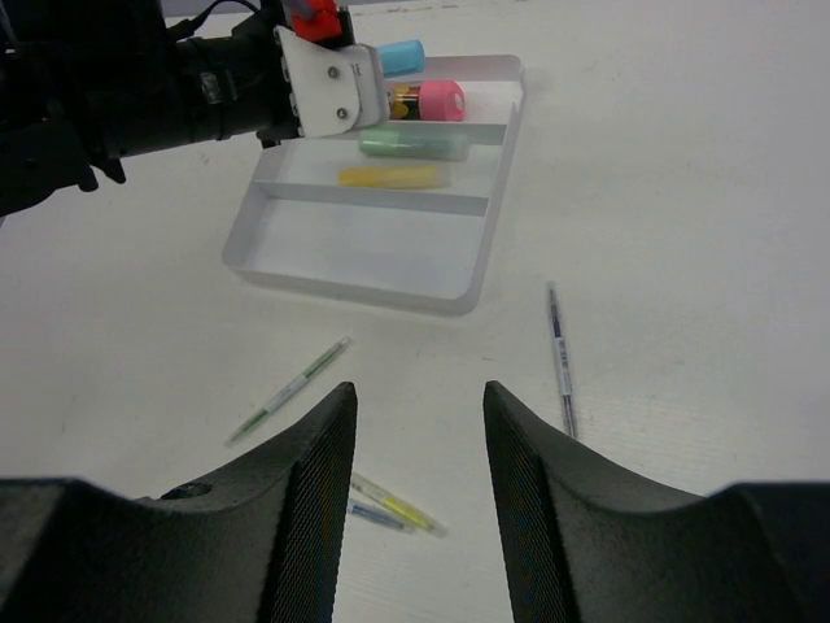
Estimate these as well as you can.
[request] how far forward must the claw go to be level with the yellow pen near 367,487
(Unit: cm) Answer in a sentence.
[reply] The fingertips would draw level with the yellow pen near 367,487 after a forward move of 8.5cm.
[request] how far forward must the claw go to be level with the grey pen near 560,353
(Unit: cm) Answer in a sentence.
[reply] The fingertips would draw level with the grey pen near 560,353 after a forward move of 16.4cm.
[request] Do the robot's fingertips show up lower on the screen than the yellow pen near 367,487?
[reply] No.
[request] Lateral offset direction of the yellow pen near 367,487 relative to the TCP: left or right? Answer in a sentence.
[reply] To grasp the yellow pen near 367,487, the jaws have to slide left.
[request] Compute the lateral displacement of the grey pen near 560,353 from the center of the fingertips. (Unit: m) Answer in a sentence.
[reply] The lateral move that lines the hand up with the grey pen near 560,353 is 0.112m to the right.
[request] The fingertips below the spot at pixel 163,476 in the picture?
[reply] No.
